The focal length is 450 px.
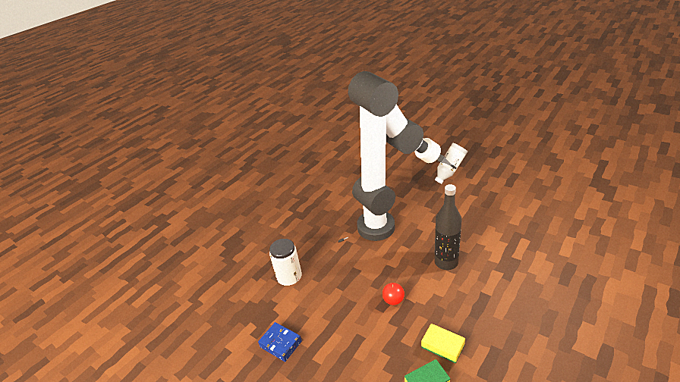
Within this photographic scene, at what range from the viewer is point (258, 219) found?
1733 millimetres

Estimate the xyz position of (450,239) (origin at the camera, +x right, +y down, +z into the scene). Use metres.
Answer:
(0.329, 0.144, 1.354)

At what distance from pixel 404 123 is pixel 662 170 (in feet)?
3.465

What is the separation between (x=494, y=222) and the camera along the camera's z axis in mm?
1585

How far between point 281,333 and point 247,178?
0.853m

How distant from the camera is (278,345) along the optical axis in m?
1.251

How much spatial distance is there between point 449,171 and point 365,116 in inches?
18.88

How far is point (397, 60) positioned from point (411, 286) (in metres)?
1.791

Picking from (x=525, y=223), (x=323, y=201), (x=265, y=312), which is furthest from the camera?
(x=323, y=201)

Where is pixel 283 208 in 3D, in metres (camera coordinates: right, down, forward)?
(-0.220, 0.069, 1.768)

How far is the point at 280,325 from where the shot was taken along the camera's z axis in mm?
1301

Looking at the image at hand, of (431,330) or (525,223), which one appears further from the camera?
(525,223)

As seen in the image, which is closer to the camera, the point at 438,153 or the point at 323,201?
the point at 438,153

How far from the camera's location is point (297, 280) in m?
1.455

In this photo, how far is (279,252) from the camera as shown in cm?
138.1

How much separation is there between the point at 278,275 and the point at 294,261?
2.98 inches

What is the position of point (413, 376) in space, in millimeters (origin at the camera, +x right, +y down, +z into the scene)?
(184, 462, 1129)

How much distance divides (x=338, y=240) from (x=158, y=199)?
83.2cm

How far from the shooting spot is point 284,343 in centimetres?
125.2

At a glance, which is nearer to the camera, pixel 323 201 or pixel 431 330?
pixel 431 330

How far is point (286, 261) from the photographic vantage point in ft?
4.547

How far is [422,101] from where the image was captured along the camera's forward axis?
2.342 m

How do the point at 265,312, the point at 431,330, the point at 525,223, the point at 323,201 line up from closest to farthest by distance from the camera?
the point at 431,330, the point at 265,312, the point at 525,223, the point at 323,201
